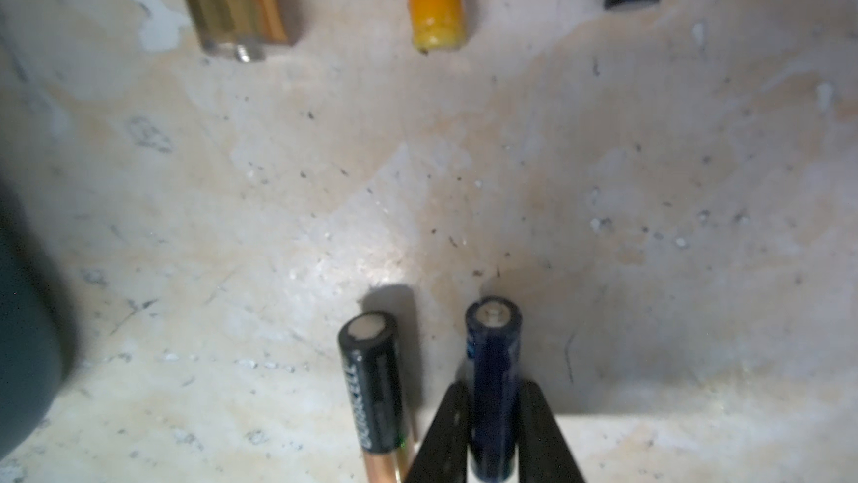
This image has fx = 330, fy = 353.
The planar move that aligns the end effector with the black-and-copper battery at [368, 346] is 0.030 m left and 0.029 m up.
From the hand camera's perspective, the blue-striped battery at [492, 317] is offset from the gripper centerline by 0.033 m up.
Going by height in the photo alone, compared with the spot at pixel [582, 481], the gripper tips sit higher.
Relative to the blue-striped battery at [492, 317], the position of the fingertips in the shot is lower.
